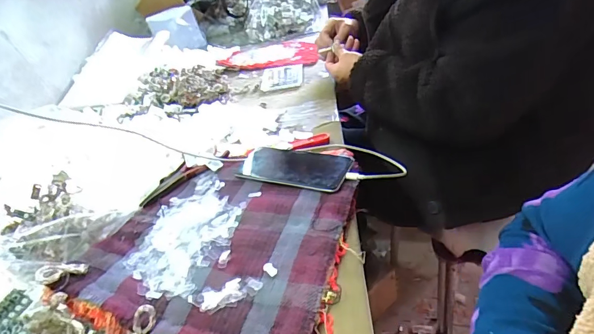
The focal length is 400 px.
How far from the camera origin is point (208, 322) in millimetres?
380

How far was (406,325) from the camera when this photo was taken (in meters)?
1.161

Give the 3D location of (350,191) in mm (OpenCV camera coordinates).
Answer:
(68, 31, 502)

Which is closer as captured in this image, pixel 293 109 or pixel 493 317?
pixel 493 317

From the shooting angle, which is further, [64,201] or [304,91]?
[304,91]

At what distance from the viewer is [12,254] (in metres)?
0.461

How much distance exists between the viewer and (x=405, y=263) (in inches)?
52.54

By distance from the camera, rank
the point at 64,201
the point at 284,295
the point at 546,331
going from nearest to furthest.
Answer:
1. the point at 546,331
2. the point at 284,295
3. the point at 64,201

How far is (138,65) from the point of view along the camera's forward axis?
107.9 centimetres

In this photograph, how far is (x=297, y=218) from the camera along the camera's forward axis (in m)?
0.479

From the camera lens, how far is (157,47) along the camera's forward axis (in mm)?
1165

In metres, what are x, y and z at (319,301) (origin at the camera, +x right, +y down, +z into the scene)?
(0.022, 0.130, 0.384)

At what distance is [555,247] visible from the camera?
30.8 centimetres

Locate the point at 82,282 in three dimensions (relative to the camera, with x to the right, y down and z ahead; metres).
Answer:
(-0.226, 0.122, 0.416)

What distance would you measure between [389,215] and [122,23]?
1.082m

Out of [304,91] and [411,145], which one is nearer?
[411,145]

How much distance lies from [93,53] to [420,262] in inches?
47.51

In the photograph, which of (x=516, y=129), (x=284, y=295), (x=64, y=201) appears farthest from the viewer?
(x=516, y=129)

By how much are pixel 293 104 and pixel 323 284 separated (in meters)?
0.475

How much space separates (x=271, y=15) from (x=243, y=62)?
0.945 feet

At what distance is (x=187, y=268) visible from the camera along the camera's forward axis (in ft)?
1.435

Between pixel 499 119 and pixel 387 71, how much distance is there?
20.4 centimetres

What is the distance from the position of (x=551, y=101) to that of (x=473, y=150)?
141 millimetres
